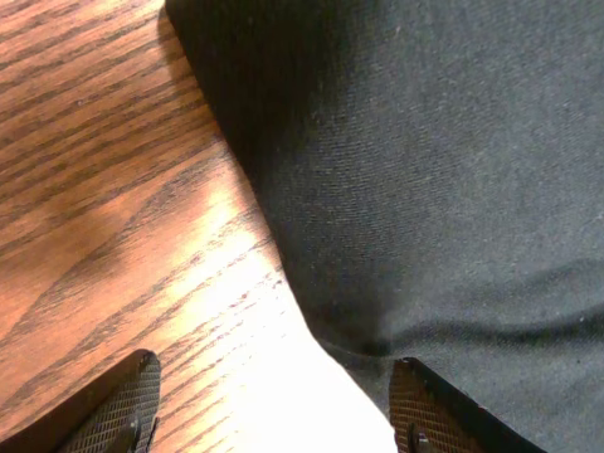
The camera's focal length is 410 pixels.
### From the camera's point of view, is the spot at (x=76, y=295) or the spot at (x=477, y=368) farther away? Return JSON.
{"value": "spot at (x=477, y=368)"}

### Give me the range from the camera to the spot at (x=508, y=397). Give it in millimeters. Return JSON.
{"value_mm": 162}

### the spot at (x=84, y=151) vs the spot at (x=157, y=349), which is further away
Return JSON.
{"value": "spot at (x=157, y=349)"}

### Kindly provide the distance between the spot at (x=92, y=310) and the spot at (x=157, y=349). Give it in millimeters. Return JSON.
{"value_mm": 23}

### What depth would a depth sensor at the camera report for the spot at (x=92, y=310)? Give it in millimeters. Return JSON.
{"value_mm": 111}

### What's the straight distance from the spot at (x=76, y=295) over to the spot at (x=171, y=271)? Give it in millimeters. Return JSON.
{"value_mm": 26}

### distance camera the spot at (x=171, y=271)
Give it in millimeters. Return JSON.
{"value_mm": 114}

